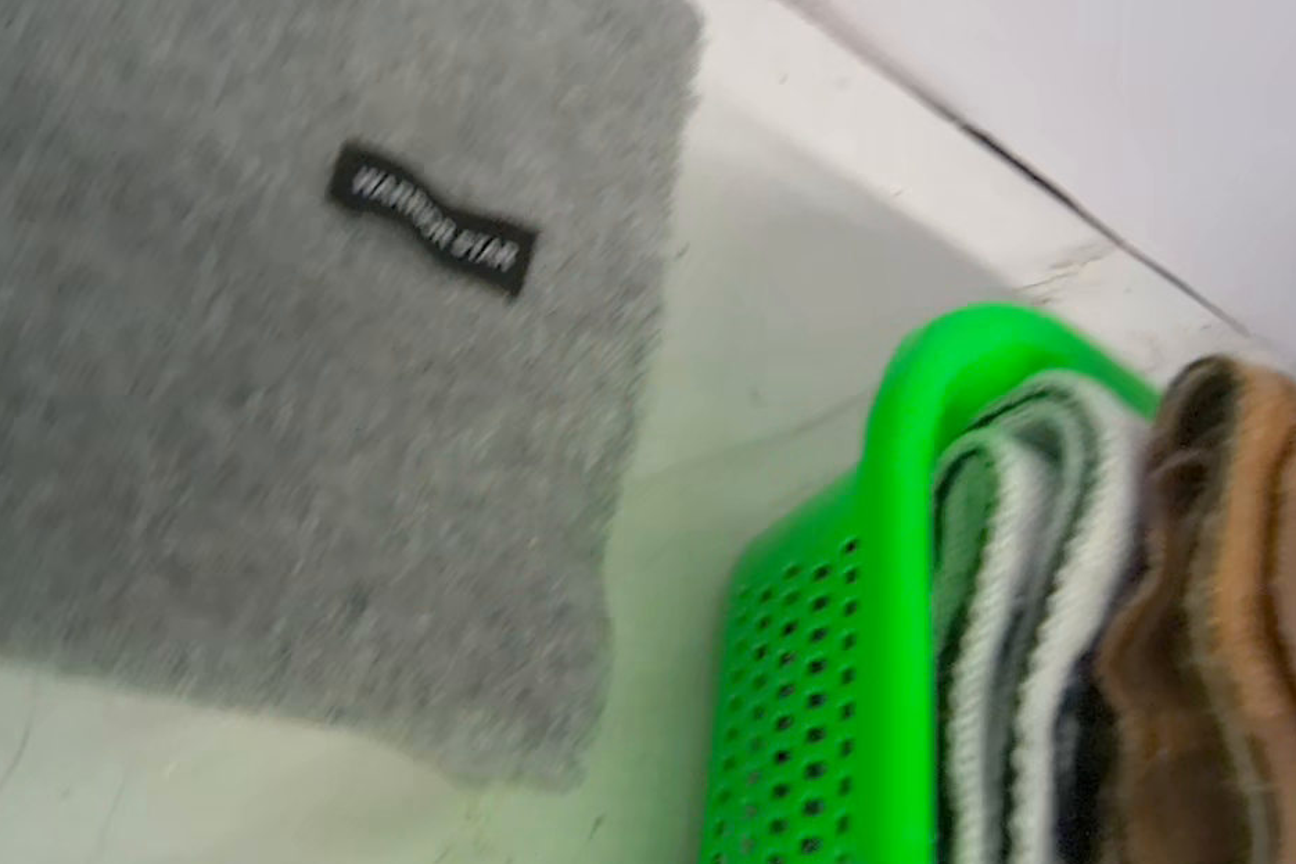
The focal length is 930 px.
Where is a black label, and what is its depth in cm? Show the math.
Location: (484, 246)
Edges: (334, 169), (529, 266)
Span in pixels = √((529 - 334)² + (266 - 169)²) = 218 px
Actual span ≈ 4.7 cm
Distance = focal length · actual span / span in pixels = 930 · 4.7 / 218 = 20.1 cm
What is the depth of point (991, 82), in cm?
41.3
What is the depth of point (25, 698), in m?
0.179
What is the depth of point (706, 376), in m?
0.301
